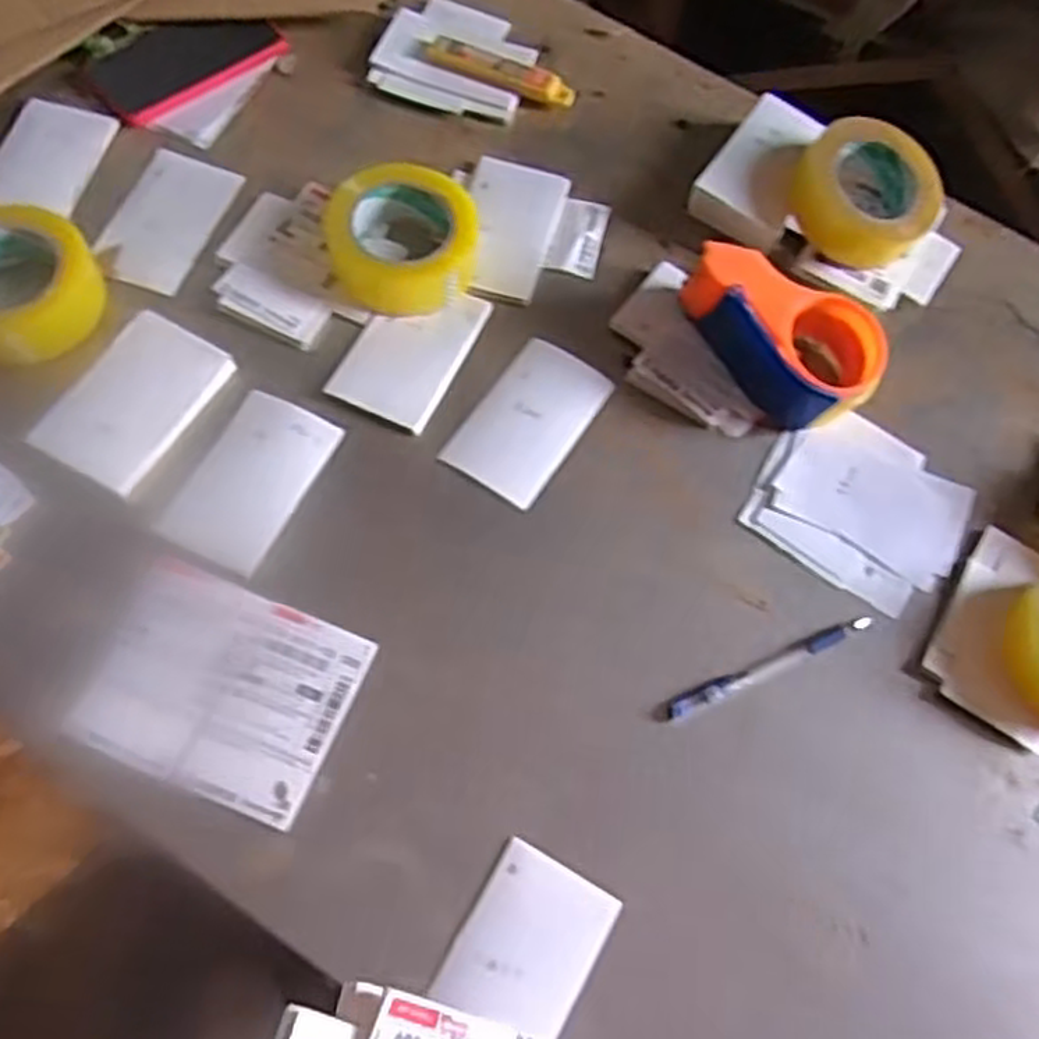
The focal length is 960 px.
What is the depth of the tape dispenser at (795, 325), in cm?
72.1
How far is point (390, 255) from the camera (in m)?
0.724
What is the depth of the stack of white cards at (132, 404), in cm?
69.5
